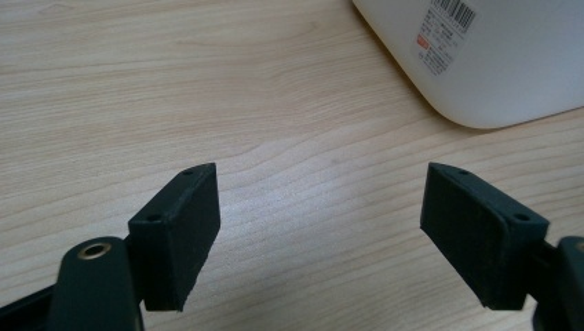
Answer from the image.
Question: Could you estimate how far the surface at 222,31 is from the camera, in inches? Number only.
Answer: 8.2

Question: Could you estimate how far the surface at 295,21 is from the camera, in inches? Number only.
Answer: 8.6

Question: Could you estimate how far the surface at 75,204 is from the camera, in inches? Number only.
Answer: 5.5

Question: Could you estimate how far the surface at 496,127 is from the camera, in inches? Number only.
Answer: 6.5

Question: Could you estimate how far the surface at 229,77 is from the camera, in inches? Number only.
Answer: 7.3

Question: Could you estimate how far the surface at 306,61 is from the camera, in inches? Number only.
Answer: 7.8

